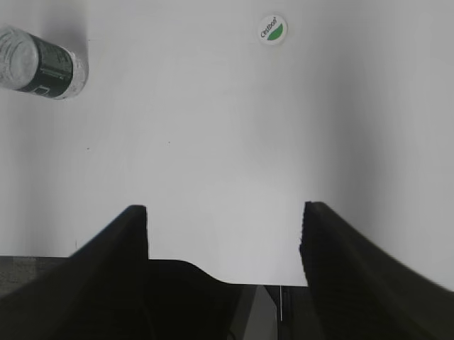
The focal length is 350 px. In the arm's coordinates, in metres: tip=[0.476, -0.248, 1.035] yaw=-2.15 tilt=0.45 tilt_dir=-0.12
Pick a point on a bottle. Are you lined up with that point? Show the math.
Bottle: at (37, 66)
Where the gripper would land: (271, 175)
Error right in the picture: about -0.214 m
Error up in the picture: about 0.106 m
Picture right, in the arm's axes = (cos(yaw), sin(yaw)) = (cos(-2.15), sin(-2.15)) = (-0.547, -0.837)
Picture up, in the arm's axes = (-sin(yaw), cos(yaw)) = (0.837, -0.547)
Move = error right * picture right + error up * picture up = -0.214 * (-0.547, -0.837) + 0.106 * (0.837, -0.547) = (0.206, 0.121) m
New position = tip + move = (0.476, -0.248) + (0.206, 0.121) = (0.682, -0.127) m
Distance to move = sqrt(0.206^2 + 0.121^2) = 0.239 m
Lined up (within 0.02 m)? 0.239 >= 0.02, so no
